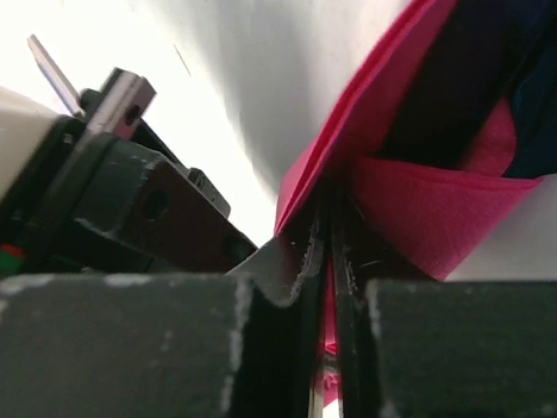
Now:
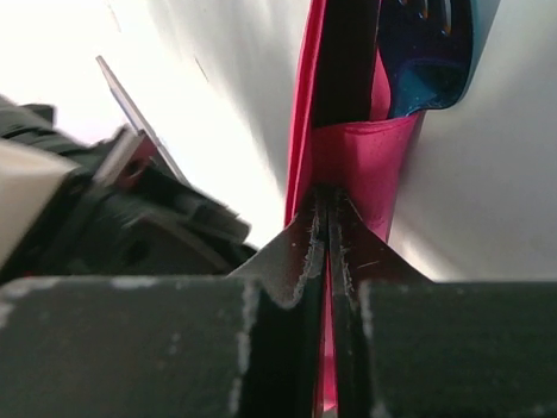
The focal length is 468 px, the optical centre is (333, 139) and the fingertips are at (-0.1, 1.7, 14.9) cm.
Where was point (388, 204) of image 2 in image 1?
[460, 252]
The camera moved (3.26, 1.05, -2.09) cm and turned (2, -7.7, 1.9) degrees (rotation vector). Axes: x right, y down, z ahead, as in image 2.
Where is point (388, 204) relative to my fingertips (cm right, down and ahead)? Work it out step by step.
Match in image 1: (460, 252)
Lens distortion: small
Corrected for the turn = (460, 252) rotated by (-2, 7.7, -1.9) degrees = (536, 270)
Parallax in x = 536 − 388 = 148 px
Pixels from centre = 536 − 333 = 203 px
Depth = (focal length × move right − pixels from centre × move ahead) ÷ parallax = (468 × 3.26 − 203 × (-2.09)) ÷ 148 = (1525.68 − (-424.27)) ÷ 148 = 1949.95 ÷ 148 = 13.2 cm
Right of the camera = (x − centre x) × depth ÷ focal length = (388 − 333) × 13.2 ÷ 468 = 1.6 cm
Down from the camera = (y − centre y) × depth ÷ focal length = (204 − 139) × 13.2 ÷ 468 = 1.8 cm
Offset = (right, down, depth) − fingertips = (1.6, 1.8, 13.2) − (-0.1, 1.7, 14.9) = (1.7, 0.1, -1.7) cm
Between the fingers? maybe
